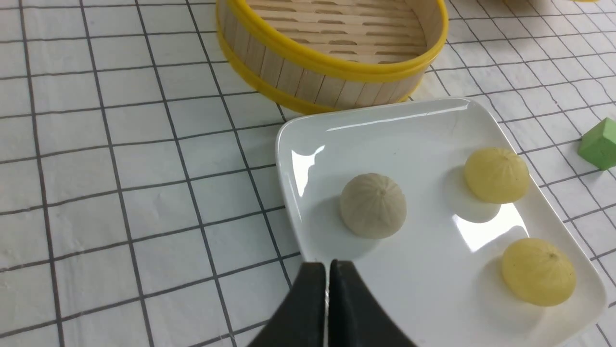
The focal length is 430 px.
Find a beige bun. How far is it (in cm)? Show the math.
Pixel: (373, 206)
Opposite edges: (339, 205), (406, 205)
Apparent size = 406 - 339 = 67 px
Actual size ≈ 5.0 cm
Distance = focal length · actual size / apparent size = 430 · 5.0 / 67 = 32.1 cm
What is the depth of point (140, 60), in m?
0.38
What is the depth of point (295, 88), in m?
0.38
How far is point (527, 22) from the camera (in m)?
0.59
